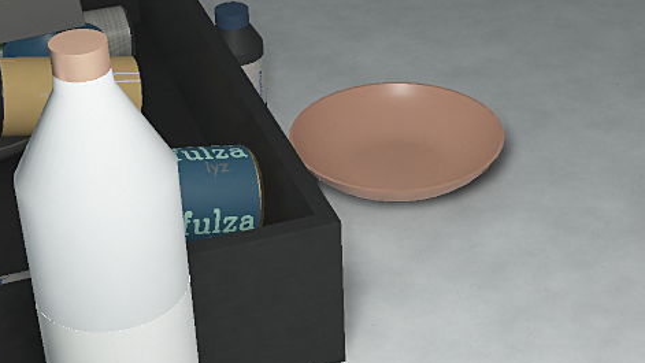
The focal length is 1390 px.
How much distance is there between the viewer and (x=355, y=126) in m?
1.238

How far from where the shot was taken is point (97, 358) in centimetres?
78.5

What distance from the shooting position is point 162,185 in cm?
75.1

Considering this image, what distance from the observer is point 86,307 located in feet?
2.512

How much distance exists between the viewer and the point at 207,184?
0.975 m

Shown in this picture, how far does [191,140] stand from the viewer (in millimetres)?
1245

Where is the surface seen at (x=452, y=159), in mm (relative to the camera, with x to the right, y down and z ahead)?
(113, -19, 1201)

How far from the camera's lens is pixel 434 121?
4.062 ft

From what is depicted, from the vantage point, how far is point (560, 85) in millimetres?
1316
